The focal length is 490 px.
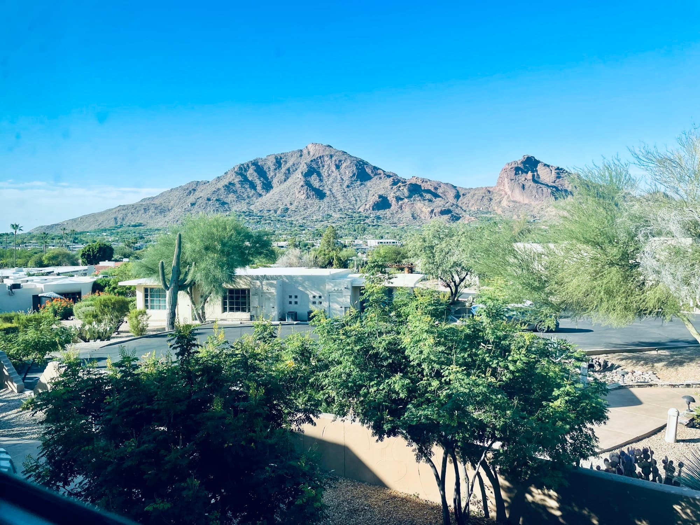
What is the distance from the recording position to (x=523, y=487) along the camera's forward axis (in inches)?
298

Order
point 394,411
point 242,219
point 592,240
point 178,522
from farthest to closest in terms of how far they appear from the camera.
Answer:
1. point 242,219
2. point 592,240
3. point 394,411
4. point 178,522

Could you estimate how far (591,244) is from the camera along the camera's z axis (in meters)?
14.8

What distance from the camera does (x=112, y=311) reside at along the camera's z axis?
25.5 m

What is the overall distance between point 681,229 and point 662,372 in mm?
5906

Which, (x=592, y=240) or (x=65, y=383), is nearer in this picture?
(x=65, y=383)

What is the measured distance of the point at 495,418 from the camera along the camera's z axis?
6.05m

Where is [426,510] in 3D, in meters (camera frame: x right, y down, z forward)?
(1.27, 4.11, 8.06)

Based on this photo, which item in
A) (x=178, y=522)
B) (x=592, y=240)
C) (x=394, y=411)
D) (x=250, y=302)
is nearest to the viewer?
(x=178, y=522)

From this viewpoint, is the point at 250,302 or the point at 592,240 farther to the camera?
the point at 250,302

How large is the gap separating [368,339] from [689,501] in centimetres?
459

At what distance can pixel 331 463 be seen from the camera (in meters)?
9.34

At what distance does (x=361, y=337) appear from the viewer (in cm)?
712

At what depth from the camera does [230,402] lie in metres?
5.05

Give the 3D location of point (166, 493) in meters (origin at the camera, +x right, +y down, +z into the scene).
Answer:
(-1.63, 2.04, 4.31)

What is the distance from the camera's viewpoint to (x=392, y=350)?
23.3ft

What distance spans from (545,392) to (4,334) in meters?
18.6

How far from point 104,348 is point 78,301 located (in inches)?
426

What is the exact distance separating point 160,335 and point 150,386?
21328 millimetres

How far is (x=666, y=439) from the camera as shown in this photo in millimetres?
10320

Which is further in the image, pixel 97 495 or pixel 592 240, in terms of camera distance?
pixel 592 240

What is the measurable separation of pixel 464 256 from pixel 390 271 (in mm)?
19449

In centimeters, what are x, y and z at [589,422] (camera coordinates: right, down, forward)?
(335, 224, 680)
